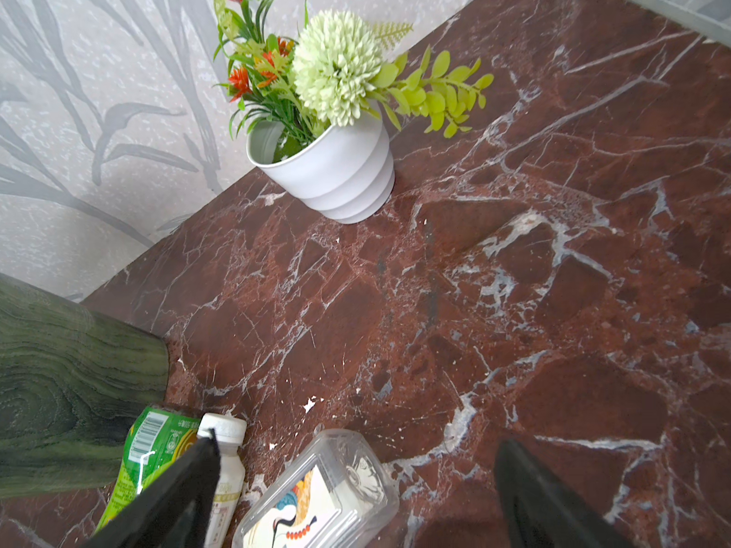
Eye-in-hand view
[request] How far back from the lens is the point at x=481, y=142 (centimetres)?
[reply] 31.1 cm
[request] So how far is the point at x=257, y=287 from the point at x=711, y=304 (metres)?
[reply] 0.390 m
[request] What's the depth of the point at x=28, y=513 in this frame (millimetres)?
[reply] 423 mm
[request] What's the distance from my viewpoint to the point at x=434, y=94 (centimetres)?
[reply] 21.6 cm
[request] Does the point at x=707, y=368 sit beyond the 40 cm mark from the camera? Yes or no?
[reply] no
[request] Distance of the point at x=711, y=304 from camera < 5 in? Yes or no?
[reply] no
